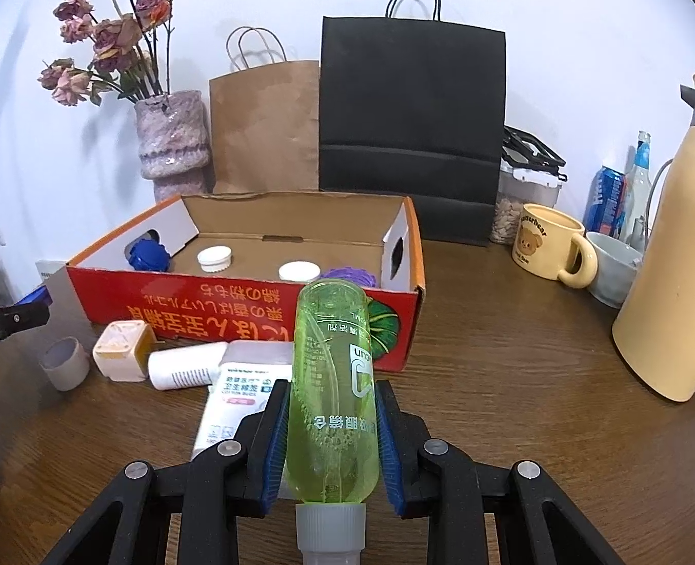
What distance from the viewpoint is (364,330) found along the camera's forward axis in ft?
0.400

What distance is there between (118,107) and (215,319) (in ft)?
2.155

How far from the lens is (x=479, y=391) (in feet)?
0.664

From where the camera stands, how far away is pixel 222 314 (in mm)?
210

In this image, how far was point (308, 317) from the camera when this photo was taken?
0.120m

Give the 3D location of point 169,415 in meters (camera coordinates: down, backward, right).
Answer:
(0.088, -0.172, -0.119)

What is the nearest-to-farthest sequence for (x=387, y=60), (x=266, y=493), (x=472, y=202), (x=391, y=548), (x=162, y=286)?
(x=266, y=493), (x=391, y=548), (x=162, y=286), (x=387, y=60), (x=472, y=202)

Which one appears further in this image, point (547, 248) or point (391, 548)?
point (547, 248)

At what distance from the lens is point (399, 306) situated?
0.612ft

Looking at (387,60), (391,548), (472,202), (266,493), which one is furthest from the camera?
(472,202)

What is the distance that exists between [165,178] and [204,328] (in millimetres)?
371

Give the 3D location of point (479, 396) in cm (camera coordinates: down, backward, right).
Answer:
(7.9, -19.8, 9.4)

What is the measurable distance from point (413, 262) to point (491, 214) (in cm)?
25.9

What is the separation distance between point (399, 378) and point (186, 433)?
0.150 meters

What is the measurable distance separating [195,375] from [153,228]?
25.6cm

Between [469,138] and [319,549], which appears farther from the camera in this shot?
[469,138]

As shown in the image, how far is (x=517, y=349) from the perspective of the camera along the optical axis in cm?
24.1

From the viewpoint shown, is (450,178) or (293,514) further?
(450,178)

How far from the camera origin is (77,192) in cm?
60.6

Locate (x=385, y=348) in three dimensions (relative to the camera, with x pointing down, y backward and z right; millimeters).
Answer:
(43, -205, 25)

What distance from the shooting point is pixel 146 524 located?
0.138ft

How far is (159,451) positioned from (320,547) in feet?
0.460

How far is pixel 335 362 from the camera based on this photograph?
10.4 centimetres
